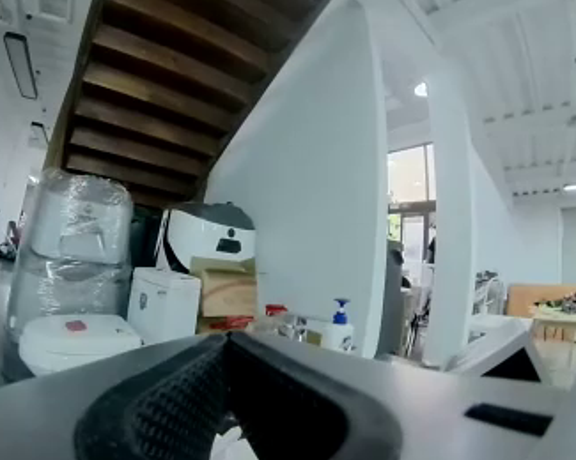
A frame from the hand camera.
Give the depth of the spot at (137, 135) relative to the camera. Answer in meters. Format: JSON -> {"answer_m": 1.77}
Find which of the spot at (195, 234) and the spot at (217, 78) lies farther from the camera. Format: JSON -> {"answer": "spot at (217, 78)"}
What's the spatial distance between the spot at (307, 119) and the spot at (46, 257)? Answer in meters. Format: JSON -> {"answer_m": 1.60}
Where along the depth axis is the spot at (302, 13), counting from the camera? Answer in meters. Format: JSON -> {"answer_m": 1.42}
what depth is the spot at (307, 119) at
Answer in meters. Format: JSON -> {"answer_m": 1.57}
